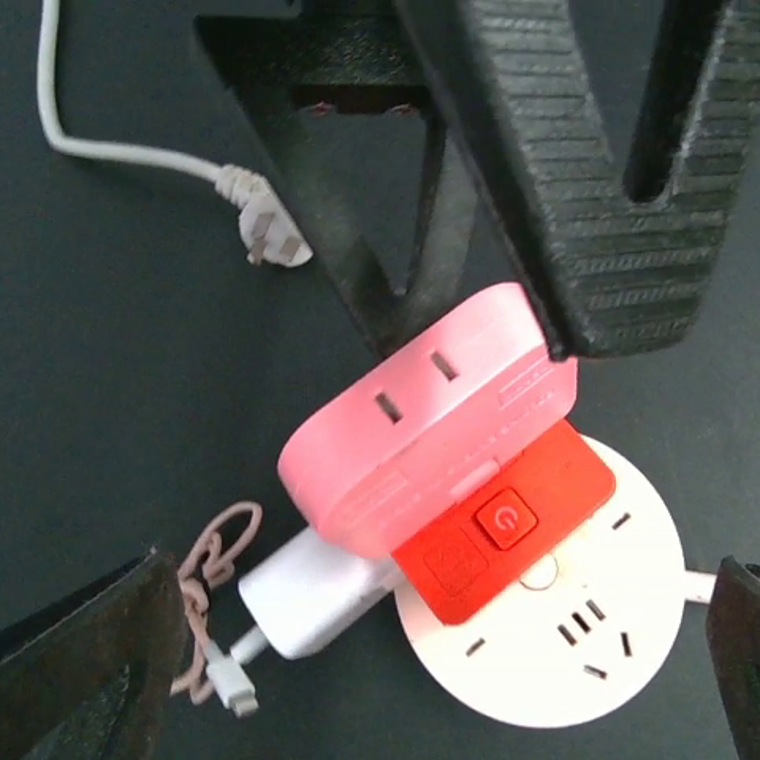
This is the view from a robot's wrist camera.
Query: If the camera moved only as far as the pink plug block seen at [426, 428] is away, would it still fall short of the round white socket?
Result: Yes.
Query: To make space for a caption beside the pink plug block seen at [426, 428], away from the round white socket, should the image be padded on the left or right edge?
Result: Left.
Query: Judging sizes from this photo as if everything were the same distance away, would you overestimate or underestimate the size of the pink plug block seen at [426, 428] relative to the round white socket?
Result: Overestimate.
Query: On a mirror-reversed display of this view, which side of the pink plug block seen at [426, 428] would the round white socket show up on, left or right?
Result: Left.
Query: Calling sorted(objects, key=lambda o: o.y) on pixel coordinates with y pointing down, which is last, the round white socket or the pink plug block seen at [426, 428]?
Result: The round white socket.
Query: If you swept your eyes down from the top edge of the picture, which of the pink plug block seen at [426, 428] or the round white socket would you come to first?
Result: The pink plug block.
